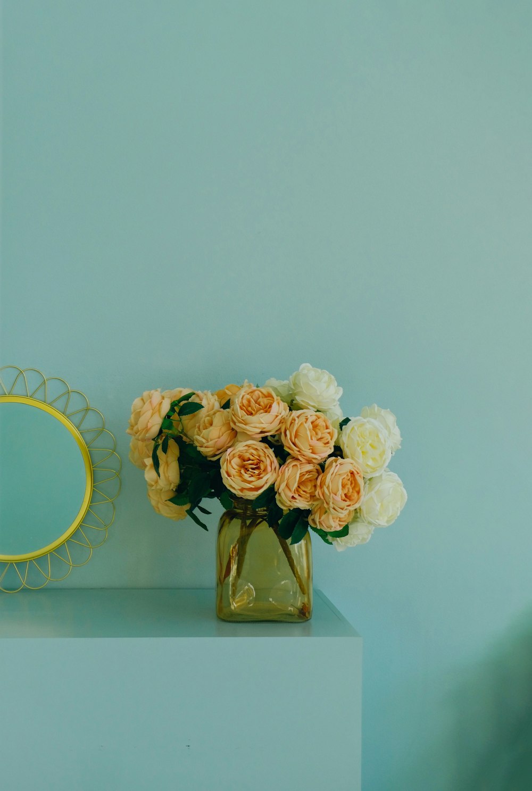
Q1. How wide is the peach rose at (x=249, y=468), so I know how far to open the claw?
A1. 9 centimeters

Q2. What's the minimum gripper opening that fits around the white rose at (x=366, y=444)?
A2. 10 centimeters

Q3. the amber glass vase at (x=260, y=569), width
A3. 17 centimeters

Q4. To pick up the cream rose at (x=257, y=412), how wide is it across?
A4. 9 centimeters

